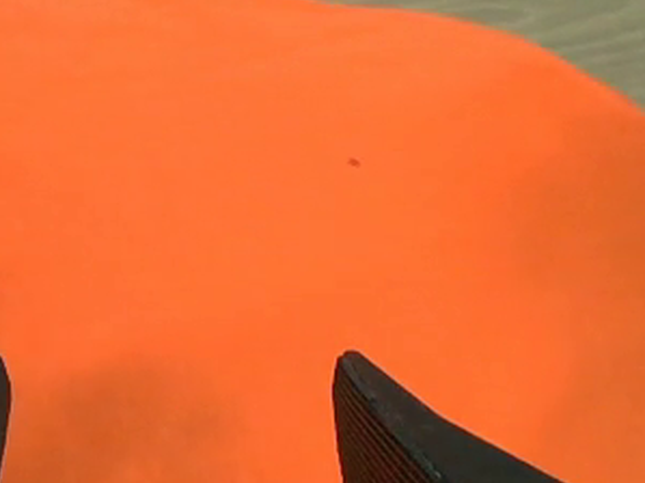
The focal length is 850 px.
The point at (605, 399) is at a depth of 37 centimeters.
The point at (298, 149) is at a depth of 34 centimeters.
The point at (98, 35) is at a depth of 31 centimeters.
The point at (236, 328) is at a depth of 30 centimeters.
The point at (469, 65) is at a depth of 39 centimeters.
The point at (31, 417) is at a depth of 26 centimeters.
